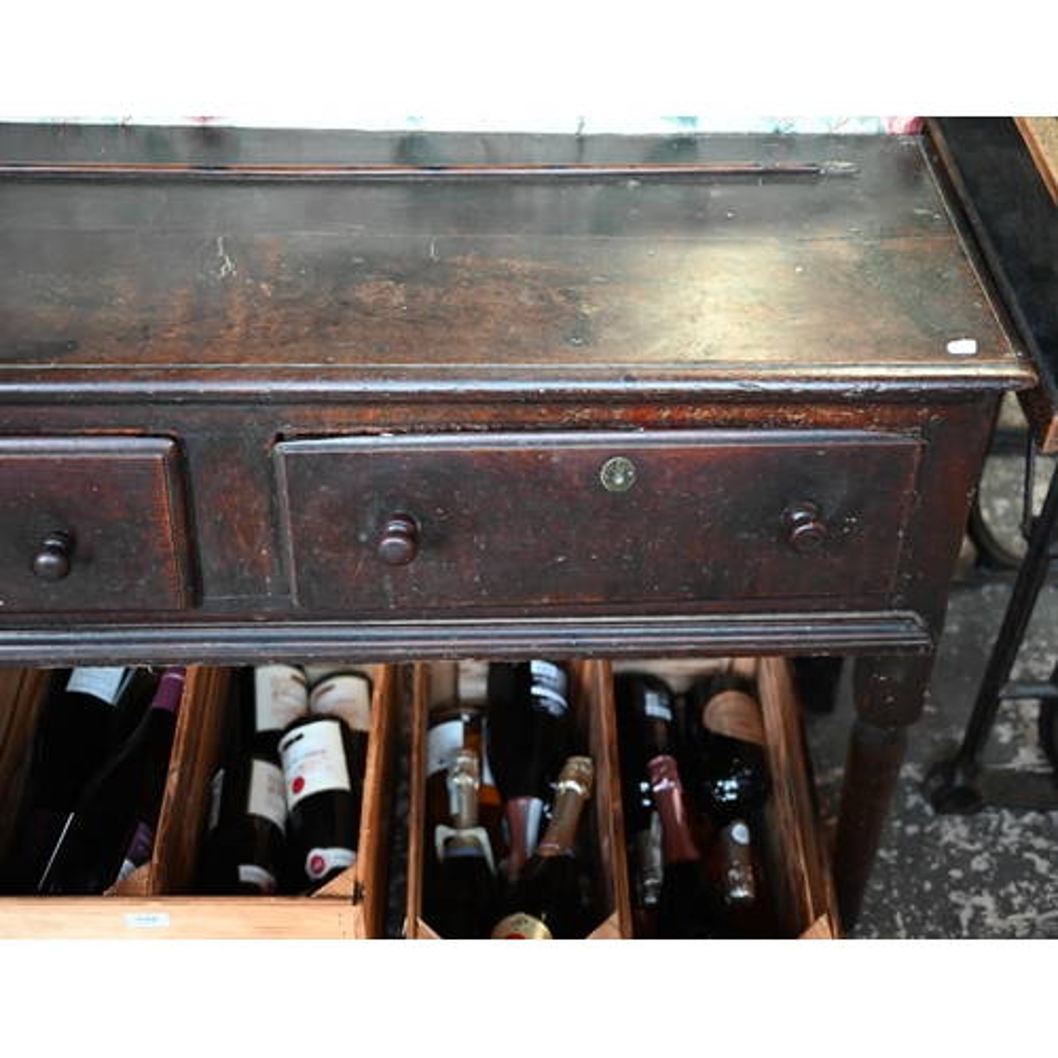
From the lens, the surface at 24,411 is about 1.7m away.
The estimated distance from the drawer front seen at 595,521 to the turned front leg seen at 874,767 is 0.4m.
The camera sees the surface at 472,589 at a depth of 1.8m.
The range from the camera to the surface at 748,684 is 2.3m.
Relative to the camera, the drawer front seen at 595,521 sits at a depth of 1.7m.
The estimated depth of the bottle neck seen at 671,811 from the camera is 2.1m.
